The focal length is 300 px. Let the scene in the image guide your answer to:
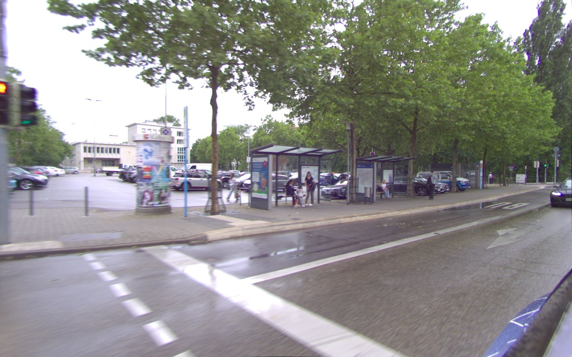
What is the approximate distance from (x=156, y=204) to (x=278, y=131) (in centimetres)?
6308

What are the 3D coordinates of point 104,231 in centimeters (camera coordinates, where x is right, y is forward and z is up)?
(-442, 734, -134)

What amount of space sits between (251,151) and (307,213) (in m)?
4.22

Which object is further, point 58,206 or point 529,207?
point 529,207

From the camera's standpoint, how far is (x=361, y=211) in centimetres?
1193

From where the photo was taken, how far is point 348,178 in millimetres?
15813

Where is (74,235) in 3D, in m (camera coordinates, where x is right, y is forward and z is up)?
(-4.78, 6.82, -1.34)

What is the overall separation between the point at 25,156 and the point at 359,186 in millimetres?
53052

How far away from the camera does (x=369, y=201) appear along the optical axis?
56.8 feet

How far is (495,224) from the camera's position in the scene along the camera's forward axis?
32.2 ft

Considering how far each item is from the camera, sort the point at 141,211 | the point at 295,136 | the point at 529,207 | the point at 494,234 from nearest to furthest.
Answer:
1. the point at 494,234
2. the point at 141,211
3. the point at 529,207
4. the point at 295,136

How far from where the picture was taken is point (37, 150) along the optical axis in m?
50.2

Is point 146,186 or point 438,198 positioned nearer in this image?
point 146,186

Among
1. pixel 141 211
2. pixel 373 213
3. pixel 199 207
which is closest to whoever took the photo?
pixel 141 211

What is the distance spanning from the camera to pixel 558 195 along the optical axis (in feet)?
50.1

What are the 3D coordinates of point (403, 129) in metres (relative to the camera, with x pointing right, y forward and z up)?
(9.26, 22.52, 3.32)

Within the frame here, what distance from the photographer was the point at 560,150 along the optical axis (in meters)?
45.8

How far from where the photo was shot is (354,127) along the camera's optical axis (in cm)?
1667

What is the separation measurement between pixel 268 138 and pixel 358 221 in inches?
2380

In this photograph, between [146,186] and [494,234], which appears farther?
[146,186]

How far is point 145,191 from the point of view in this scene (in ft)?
35.2

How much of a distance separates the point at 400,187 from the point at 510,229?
15.3 meters

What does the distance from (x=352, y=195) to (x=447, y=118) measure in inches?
273
